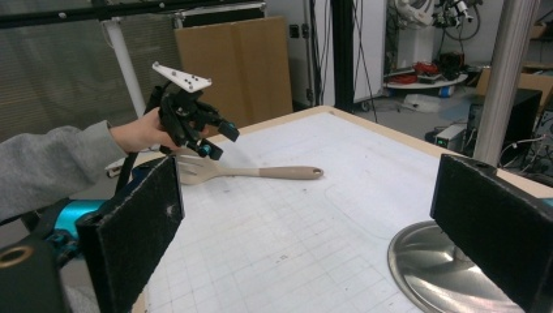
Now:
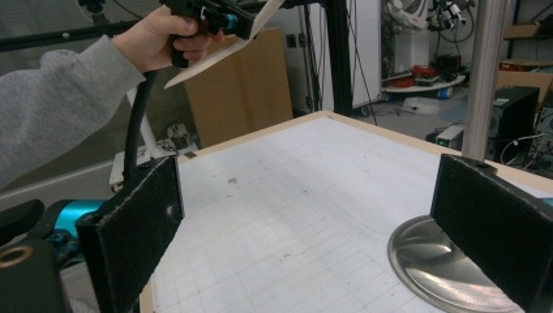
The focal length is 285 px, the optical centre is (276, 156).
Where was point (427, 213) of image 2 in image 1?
[427, 215]
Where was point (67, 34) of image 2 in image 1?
[63, 14]
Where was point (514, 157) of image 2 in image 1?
[512, 159]
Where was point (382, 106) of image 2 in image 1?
[383, 102]
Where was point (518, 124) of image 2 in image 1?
[517, 127]
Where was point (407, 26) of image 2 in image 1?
[412, 22]
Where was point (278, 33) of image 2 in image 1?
[281, 22]
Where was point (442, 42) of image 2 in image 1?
[447, 39]
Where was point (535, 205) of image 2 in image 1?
on the gripper
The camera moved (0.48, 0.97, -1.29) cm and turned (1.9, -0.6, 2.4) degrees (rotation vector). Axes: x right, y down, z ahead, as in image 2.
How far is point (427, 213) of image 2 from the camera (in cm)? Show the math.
In image 1: (427, 215)
Lens distortion: small
With the camera's turn undone = (427, 215) rotated by (-1.9, 0.6, -2.4) degrees = (435, 219)
Parallax in x = 435 - 427 = 8 px, too small to triangulate
Estimated depth ≈ 38.4 cm
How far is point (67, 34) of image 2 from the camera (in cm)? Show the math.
In image 1: (63, 14)
Lens distortion: small
With the camera's turn undone = (63, 14) rotated by (-1.9, 0.6, -2.4) degrees = (65, 35)
Parallax in x = 65 - 67 = -2 px, too small to triangulate
Estimated depth ≈ 102.7 cm
